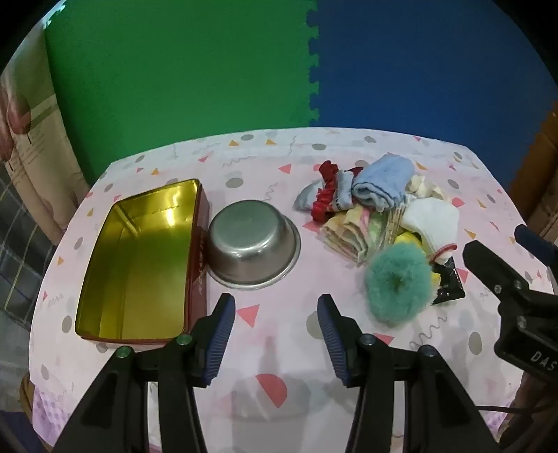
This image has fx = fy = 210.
Q: How broad is the steel bowl at (253, 244)?
A: 12 centimetres
Q: Roughly how far is the gold tray at (144, 282) from the steel bowl at (253, 244) in the actual scene?
A: 17 centimetres
